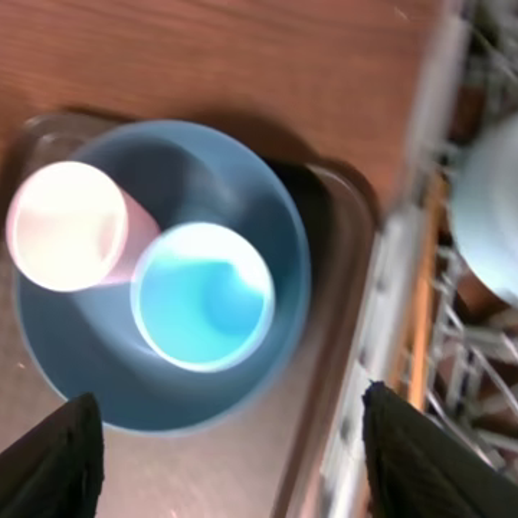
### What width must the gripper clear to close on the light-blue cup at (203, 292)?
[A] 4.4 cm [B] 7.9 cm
[B] 7.9 cm

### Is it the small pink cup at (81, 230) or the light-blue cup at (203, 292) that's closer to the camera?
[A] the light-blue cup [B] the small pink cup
[B] the small pink cup

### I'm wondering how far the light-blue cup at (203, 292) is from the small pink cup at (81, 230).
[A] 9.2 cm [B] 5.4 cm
[A] 9.2 cm

